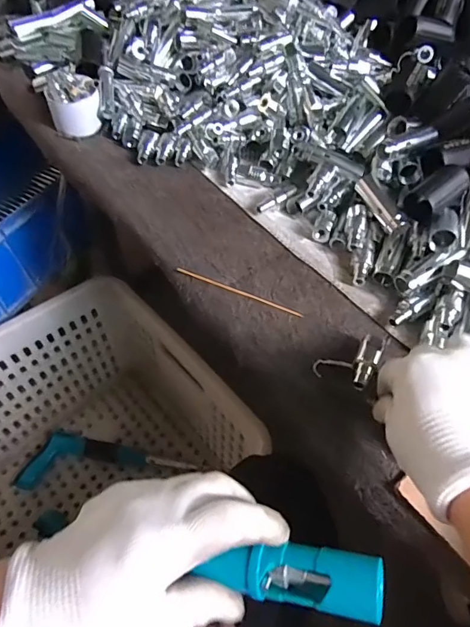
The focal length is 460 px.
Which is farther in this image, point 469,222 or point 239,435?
point 239,435

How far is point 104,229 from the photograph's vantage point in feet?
2.81

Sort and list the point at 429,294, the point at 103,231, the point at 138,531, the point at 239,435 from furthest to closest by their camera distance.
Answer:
the point at 103,231 > the point at 239,435 > the point at 429,294 > the point at 138,531

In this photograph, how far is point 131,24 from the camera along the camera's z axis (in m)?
0.61

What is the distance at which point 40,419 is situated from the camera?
92.3 cm

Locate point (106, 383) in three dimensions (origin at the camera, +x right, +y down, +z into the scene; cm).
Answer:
(-27.5, 14.8, 99.7)

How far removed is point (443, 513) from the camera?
0.26 meters

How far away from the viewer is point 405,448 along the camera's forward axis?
28.8 centimetres

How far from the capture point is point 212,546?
240 mm

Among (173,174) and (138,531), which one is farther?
(173,174)

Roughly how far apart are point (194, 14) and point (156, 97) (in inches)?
4.52

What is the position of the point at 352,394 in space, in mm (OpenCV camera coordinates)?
(94, 64, 374)

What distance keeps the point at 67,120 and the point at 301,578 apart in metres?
0.55

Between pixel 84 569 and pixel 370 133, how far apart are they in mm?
500

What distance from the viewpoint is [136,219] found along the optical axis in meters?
0.50

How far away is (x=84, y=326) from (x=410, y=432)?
672 millimetres

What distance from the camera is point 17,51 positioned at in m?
0.64

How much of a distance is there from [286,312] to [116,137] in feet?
1.07

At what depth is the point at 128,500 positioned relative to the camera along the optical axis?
258 mm

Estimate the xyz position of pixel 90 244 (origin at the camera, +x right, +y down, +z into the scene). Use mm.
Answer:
(-268, -129, 854)

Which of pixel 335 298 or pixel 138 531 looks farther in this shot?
pixel 335 298

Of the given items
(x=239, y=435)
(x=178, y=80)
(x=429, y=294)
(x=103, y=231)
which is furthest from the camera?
(x=103, y=231)

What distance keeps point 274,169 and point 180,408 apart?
1.875 feet
